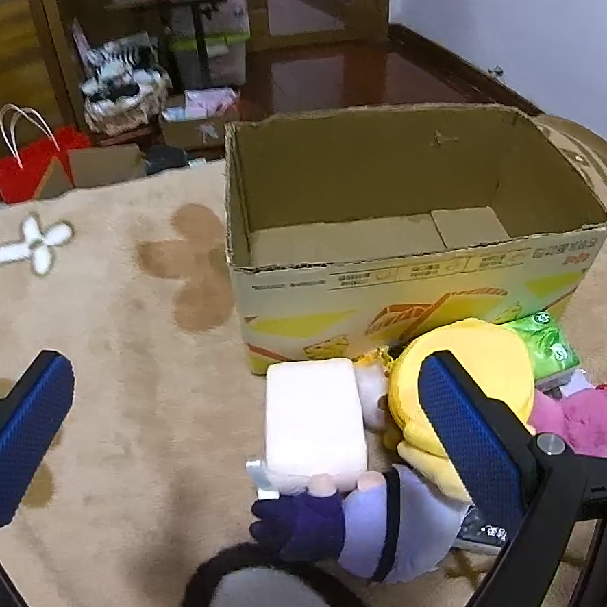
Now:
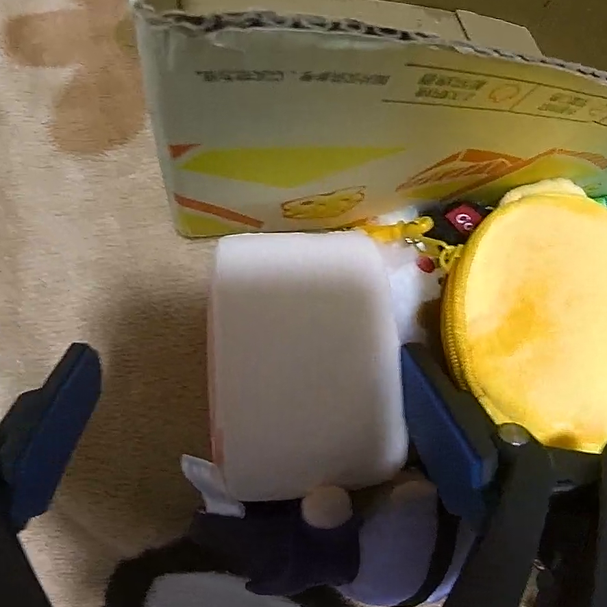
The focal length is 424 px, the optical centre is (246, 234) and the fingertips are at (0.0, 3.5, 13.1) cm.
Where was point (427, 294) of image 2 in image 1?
[384, 390]
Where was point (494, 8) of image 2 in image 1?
[460, 200]
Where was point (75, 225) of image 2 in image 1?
[191, 369]
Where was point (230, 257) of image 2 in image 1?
[274, 371]
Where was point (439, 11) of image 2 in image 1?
[418, 216]
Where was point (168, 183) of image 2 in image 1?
[245, 346]
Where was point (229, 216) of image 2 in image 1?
[276, 357]
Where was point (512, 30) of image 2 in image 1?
[476, 213]
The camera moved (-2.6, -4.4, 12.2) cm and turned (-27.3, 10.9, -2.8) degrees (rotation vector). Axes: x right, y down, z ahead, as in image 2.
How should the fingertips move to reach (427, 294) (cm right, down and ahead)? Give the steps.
Same point in image 1: (384, 390)
Lens distortion: noticeable, but triangulation still works here
Without the rotation = (384, 390) rotated by (27.3, -10.9, 2.8) degrees = (290, 183)
Parallax in x = 290 - 427 = -137 px
Pixels from centre = 290 - 246 = 44 px
Depth = (focal length * move right - pixels from centre * move ahead) / parallax = (424 * (-2.6) - 44 * 12.2) / (-137) = (-1102.4 - 536.8) / (-137) = -1639.2 / (-137) = 12.0 cm
Right of the camera ~ 5.5 cm
Down from the camera ~ 1.8 cm
From the fingertips = (right, down, depth) - fingertips = (5.5, 1.8, 12.0) - (0.0, 3.5, 13.1) = (5.5, -1.7, -1.1) cm
Between the fingers? no
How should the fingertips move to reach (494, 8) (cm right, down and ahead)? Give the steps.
Same point in image 1: (460, 200)
Lens distortion: too large to triangulate
Depth by eye ~ 21.0 cm
Right of the camera ~ 16.0 cm
Down from the camera ~ -14.6 cm
From the fingertips = (right, down, depth) - fingertips = (16.0, -14.6, 21.0) - (0.0, 3.5, 13.1) = (16.0, -18.1, 7.9) cm
Between the fingers? no
